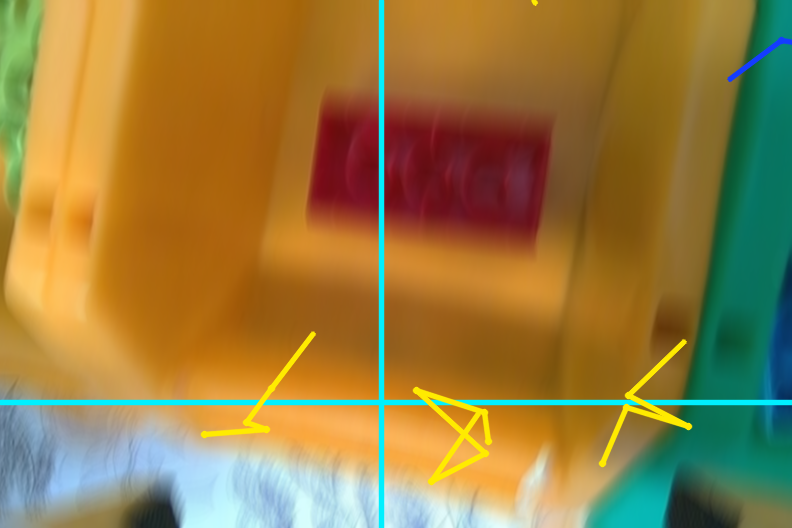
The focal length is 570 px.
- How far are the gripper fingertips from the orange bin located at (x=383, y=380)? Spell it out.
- six centimetres
